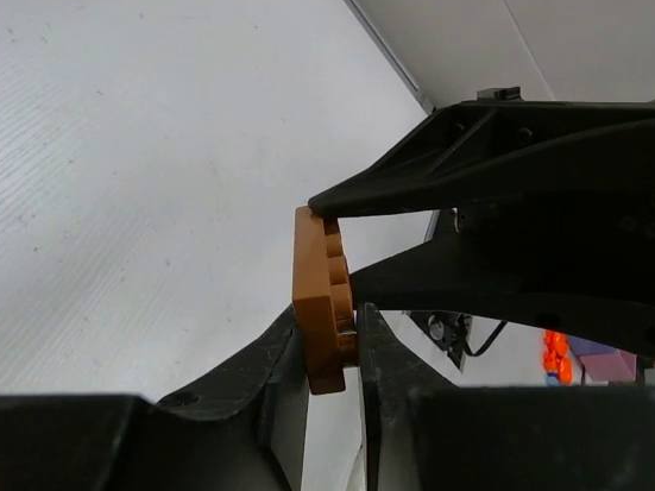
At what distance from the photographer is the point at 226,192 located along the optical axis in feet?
1.30

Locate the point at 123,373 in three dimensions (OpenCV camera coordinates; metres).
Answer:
(-0.131, 0.082, 0.300)

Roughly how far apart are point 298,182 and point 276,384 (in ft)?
1.27

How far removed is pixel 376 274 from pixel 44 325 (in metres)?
0.21

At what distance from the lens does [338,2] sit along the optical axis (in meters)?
0.59

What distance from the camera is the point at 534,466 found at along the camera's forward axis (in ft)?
0.10

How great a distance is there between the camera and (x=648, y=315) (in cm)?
14.2

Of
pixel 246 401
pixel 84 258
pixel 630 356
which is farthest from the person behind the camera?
pixel 630 356

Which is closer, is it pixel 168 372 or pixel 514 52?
pixel 168 372

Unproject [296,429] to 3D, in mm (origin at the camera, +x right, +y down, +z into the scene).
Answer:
(-7, 39, 99)

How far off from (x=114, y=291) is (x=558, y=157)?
0.28 m

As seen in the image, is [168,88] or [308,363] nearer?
[308,363]

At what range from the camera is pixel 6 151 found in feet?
0.95

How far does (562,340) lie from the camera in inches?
30.90

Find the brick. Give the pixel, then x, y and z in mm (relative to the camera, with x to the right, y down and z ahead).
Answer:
(320, 289), at (-2, 11, 115)

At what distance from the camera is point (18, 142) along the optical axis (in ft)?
0.97

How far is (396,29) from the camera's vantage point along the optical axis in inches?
27.15

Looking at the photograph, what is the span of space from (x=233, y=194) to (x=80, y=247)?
132 millimetres
